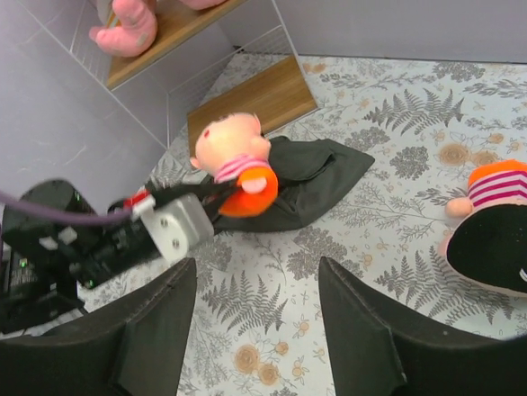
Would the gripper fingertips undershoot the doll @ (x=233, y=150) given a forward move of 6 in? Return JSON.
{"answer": true}

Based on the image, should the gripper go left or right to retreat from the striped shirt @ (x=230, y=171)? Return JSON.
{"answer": "right"}

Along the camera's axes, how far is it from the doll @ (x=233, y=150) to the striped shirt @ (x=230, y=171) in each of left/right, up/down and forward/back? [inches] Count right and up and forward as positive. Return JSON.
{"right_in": -0.1, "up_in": -1.2, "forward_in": -0.8}

